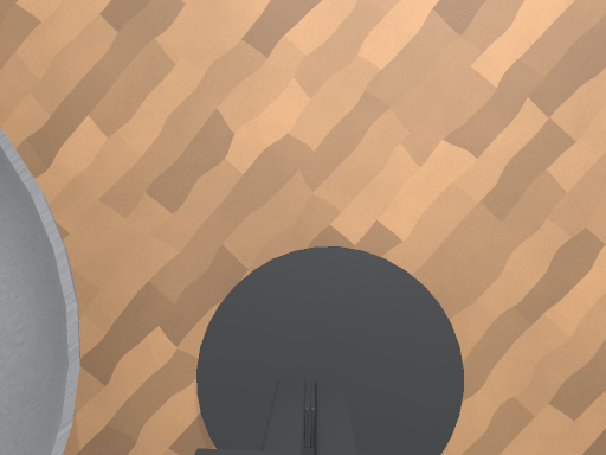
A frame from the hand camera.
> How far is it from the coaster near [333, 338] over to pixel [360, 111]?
approx. 0.083 m
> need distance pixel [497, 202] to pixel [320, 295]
approx. 0.073 m
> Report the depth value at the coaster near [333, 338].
approx. 0.149 m
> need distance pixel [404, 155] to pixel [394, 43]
approx. 0.041 m
